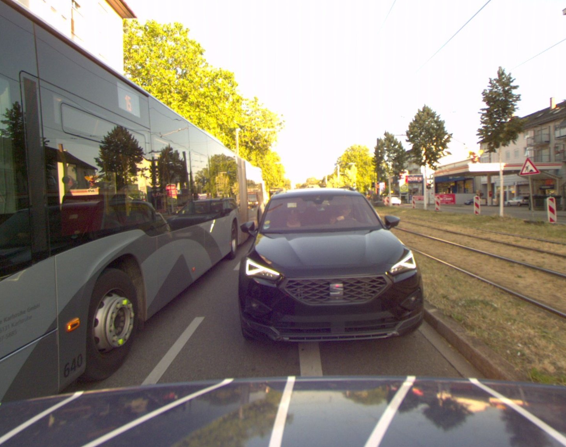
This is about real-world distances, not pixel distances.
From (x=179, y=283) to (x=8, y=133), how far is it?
304 cm

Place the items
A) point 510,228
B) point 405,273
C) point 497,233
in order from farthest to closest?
point 510,228 → point 497,233 → point 405,273

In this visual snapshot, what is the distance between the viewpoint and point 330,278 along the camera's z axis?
10.5 feet

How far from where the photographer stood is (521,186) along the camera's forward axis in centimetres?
5516

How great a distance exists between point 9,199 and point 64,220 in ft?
3.27

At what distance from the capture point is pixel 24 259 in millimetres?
2190

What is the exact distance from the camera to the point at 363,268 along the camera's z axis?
11.0 ft

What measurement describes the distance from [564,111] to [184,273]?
58.4 m

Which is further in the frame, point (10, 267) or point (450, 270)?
point (450, 270)

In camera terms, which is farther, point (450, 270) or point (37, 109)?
point (450, 270)

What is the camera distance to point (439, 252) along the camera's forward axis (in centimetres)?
968

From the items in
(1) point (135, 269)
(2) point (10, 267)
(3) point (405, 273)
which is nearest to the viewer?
(2) point (10, 267)

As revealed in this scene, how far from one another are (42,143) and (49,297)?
1032mm

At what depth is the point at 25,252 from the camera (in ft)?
7.24

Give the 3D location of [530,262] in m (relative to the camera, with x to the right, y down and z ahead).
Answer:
(5.76, 0.89, 8.13)

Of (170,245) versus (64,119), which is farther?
(170,245)

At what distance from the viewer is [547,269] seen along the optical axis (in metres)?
7.37

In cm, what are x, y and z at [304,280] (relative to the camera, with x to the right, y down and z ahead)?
(20, 49, 317)

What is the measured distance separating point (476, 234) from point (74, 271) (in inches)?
567

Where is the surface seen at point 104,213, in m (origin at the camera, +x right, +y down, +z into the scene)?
(-3.00, -0.19, 6.06)

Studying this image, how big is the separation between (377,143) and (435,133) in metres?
17.0

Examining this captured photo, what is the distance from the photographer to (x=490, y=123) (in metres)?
17.0

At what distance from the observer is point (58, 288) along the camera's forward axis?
251 centimetres
